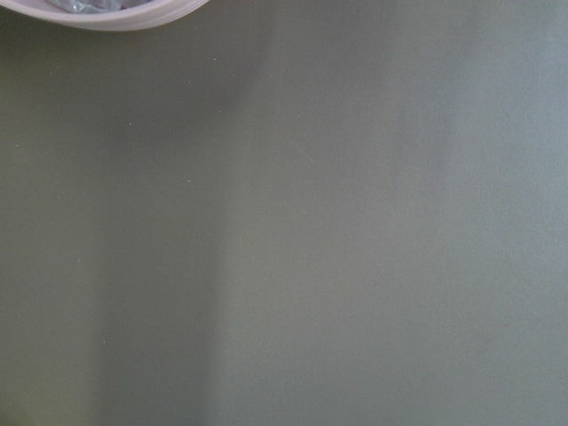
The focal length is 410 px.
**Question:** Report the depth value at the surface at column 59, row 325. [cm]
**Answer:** about 30.9 centimetres

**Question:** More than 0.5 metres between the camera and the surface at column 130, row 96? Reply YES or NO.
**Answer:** NO

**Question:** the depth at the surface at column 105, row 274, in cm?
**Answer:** about 30.5 centimetres

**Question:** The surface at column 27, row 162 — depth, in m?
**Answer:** about 0.296 metres

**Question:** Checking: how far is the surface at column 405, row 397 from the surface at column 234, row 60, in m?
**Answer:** about 0.282 metres

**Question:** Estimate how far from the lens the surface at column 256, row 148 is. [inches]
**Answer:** about 11.7 inches

